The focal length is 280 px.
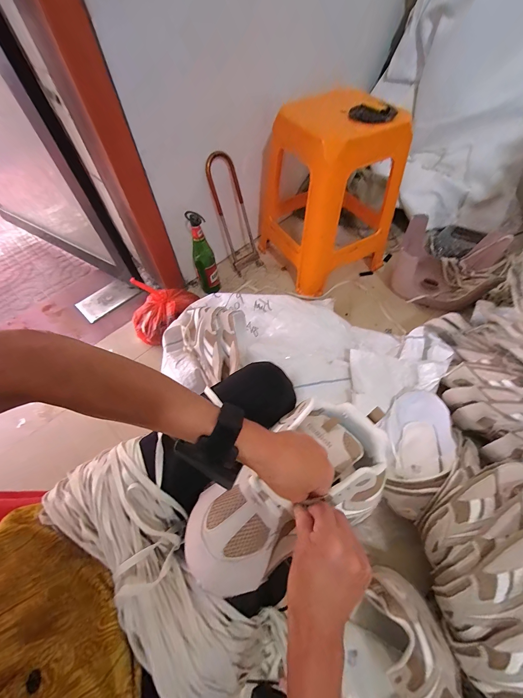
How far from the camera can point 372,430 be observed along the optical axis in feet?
1.177

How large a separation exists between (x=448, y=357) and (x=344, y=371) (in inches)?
10.66

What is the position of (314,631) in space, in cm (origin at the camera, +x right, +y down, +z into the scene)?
(4.3, 23.1, 22.7)

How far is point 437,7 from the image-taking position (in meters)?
0.915

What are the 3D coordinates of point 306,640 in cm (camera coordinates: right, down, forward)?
(3.7, 23.7, 22.6)

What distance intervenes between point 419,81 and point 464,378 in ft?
3.570

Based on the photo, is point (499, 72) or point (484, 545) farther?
point (499, 72)

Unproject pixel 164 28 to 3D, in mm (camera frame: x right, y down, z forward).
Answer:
(-170, -559, 485)

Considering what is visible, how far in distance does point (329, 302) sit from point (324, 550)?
784 millimetres

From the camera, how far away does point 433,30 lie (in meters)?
0.939

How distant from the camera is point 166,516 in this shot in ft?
1.119

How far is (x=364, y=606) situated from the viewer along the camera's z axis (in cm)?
52.0

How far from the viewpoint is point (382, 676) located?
46.2cm

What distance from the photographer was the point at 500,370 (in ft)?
2.246

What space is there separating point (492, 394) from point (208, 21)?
104.3 centimetres

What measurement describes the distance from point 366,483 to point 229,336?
15.49 inches

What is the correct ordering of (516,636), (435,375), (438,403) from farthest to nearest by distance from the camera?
(435,375) > (438,403) > (516,636)

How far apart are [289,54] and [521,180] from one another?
3.046ft

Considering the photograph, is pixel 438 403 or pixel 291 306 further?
pixel 291 306

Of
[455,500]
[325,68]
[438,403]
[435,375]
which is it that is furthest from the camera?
[325,68]

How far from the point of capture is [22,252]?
41.40 inches

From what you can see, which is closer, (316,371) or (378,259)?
(316,371)

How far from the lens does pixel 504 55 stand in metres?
0.879
